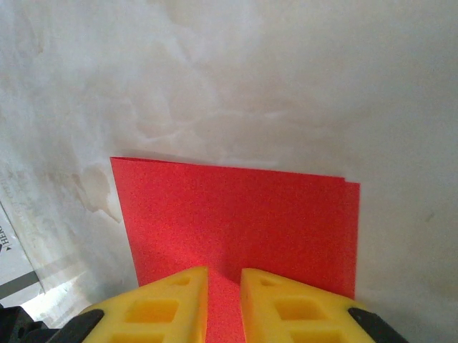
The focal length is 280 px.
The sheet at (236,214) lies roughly 0.9 inches from the fingertips.
